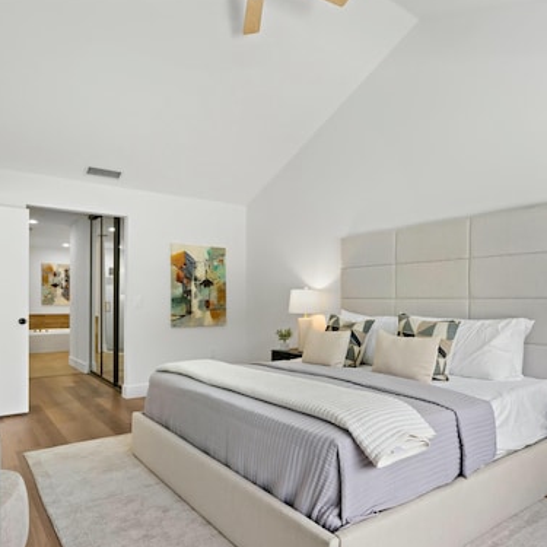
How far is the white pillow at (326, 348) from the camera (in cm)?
353.3
